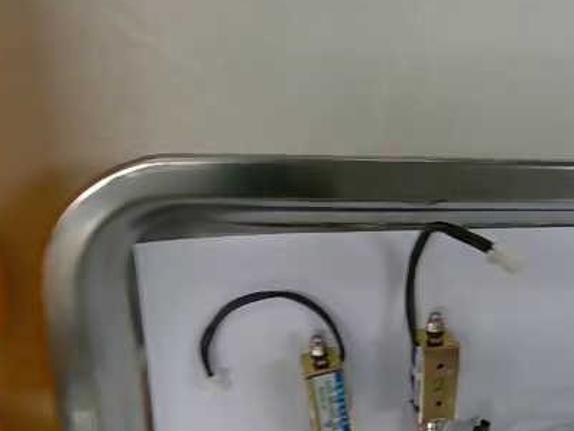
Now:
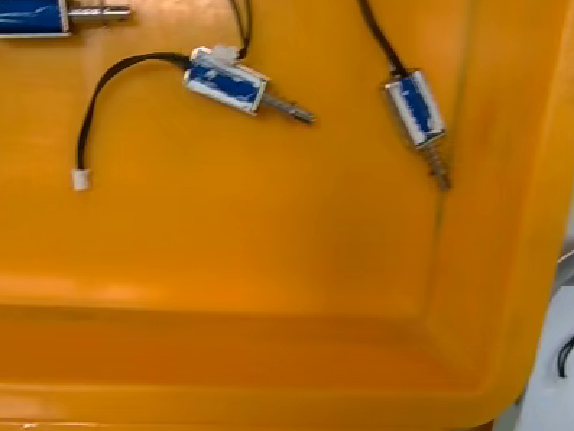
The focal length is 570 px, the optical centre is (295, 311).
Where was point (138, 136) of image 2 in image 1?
out of view
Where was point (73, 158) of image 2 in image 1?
out of view
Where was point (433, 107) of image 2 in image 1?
out of view
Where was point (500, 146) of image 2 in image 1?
out of view
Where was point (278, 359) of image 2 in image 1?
out of view
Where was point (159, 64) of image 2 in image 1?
out of view
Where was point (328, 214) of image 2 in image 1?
out of view
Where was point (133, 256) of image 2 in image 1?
out of view
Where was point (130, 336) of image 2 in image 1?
out of view
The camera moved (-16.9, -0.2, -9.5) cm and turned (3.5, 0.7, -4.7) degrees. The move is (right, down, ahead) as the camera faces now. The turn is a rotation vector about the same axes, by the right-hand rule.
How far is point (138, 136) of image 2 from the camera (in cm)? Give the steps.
Same point in image 1: out of view, so can't triangulate
Estimated depth ≈ 23.3 cm
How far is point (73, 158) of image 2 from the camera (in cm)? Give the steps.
Same point in image 1: out of view, so can't triangulate
Estimated depth ≈ 23.3 cm
